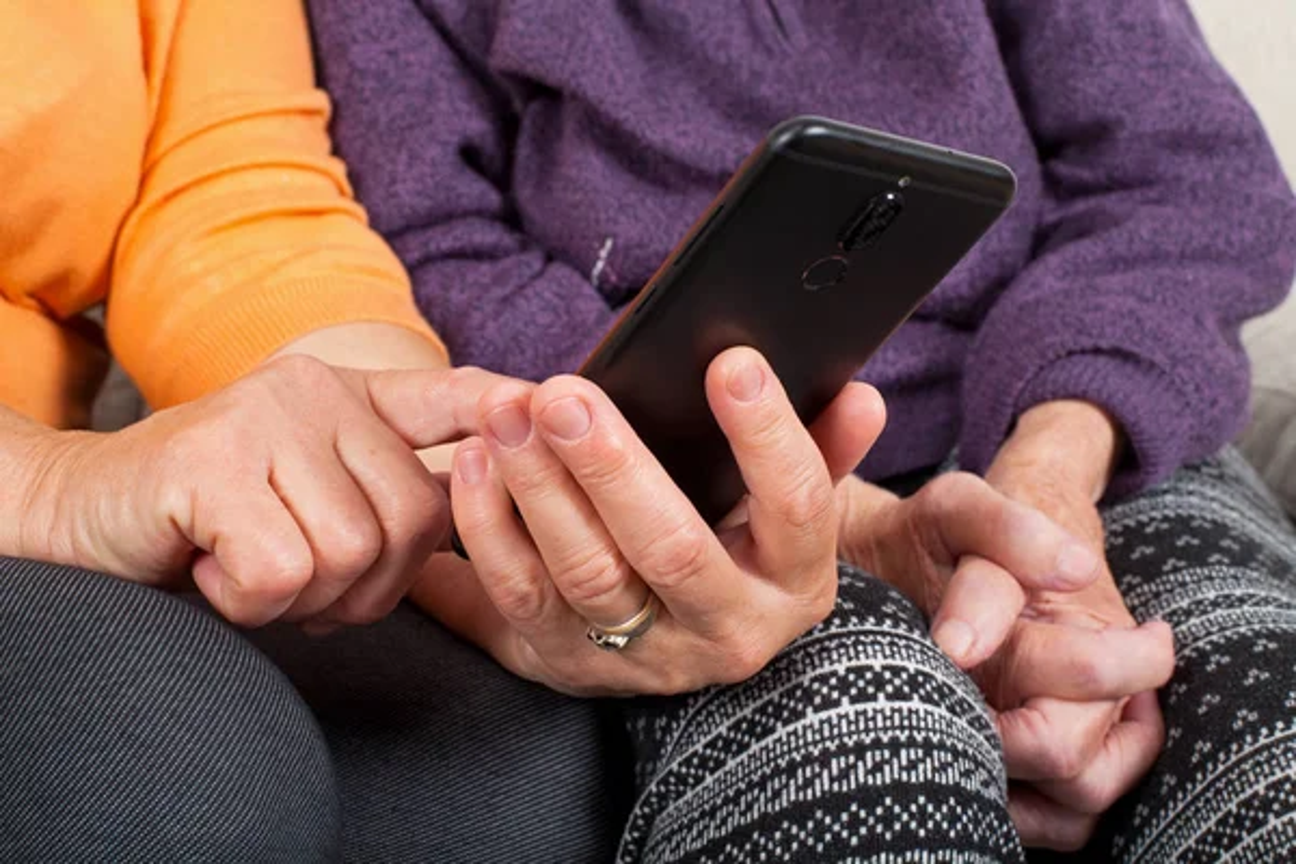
Q1. the depth at the black smartphone at column 793, row 281? A rough figure will do.
A1. Roughly 58 cm from the viewpoint.

Q2. I'm curious how wide the black smartphone at column 793, row 281 is. A rough figure will do.
A2. I'd say 7 cm.

